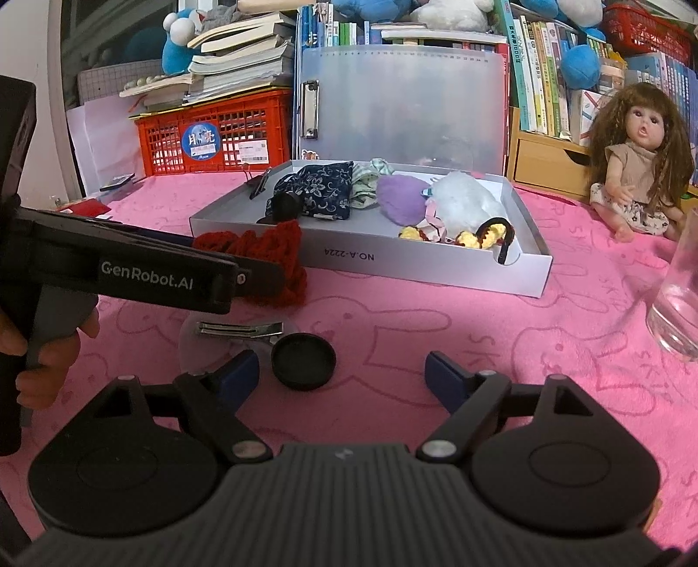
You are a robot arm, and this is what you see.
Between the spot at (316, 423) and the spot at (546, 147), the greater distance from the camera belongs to the spot at (546, 147).
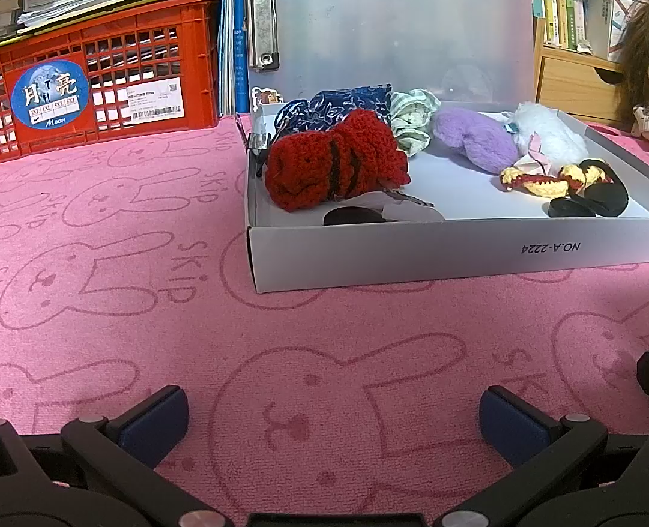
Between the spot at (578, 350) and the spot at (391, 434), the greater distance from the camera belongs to the spot at (578, 350).
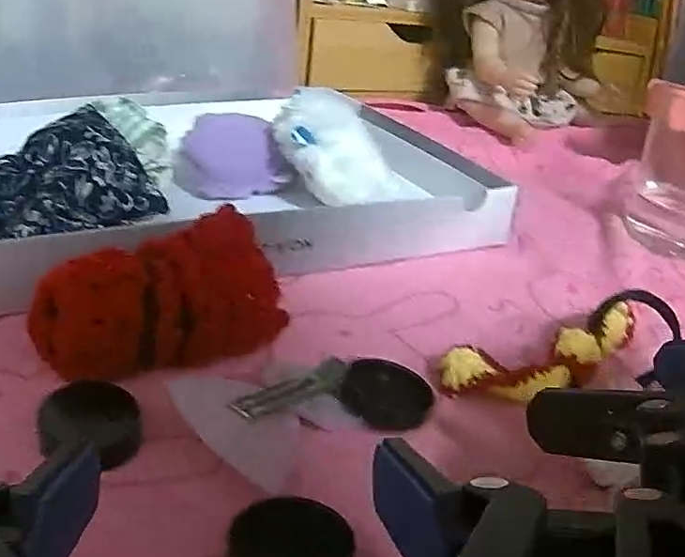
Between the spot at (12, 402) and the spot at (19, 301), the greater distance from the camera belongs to the spot at (19, 301).
